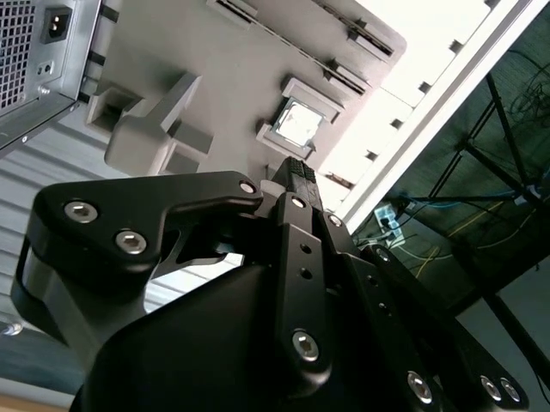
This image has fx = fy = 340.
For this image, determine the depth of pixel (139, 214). 80 mm
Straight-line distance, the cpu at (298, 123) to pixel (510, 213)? 1466 mm
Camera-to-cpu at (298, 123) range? 309 mm
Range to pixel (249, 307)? 76 mm
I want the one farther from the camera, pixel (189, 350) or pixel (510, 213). pixel (510, 213)
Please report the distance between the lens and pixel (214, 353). 62 mm
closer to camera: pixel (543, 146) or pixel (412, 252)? pixel (543, 146)
